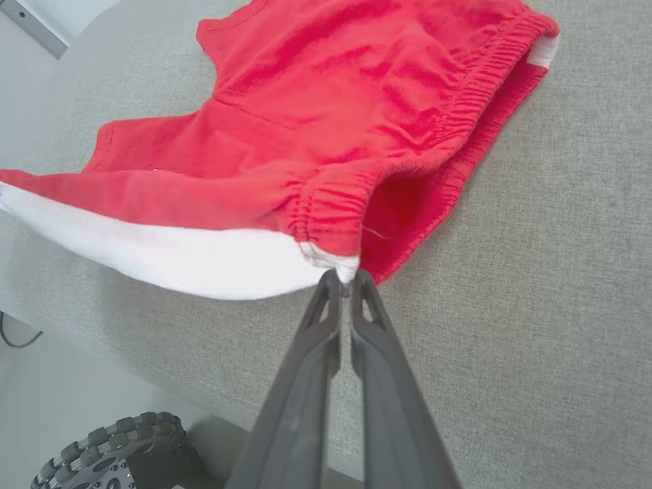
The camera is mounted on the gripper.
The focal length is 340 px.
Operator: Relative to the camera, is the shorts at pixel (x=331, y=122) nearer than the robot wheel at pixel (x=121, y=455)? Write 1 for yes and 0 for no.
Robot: 1
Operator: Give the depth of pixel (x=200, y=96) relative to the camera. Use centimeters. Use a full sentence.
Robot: Measured from the camera, pixel (x=200, y=96) is 28.9 centimeters away.
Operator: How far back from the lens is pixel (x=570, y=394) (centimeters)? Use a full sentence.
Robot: Pixel (x=570, y=394) is at a depth of 13.5 centimeters.
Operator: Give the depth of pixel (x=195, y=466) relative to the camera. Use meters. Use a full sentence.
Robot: The camera is separated from pixel (x=195, y=466) by 0.458 meters.
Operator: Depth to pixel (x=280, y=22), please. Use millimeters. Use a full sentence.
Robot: The distance between the lens and pixel (x=280, y=22) is 261 millimeters.
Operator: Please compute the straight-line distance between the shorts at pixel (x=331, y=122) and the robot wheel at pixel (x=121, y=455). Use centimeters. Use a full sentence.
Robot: The segment joining the shorts at pixel (x=331, y=122) and the robot wheel at pixel (x=121, y=455) has a length of 45.9 centimeters.
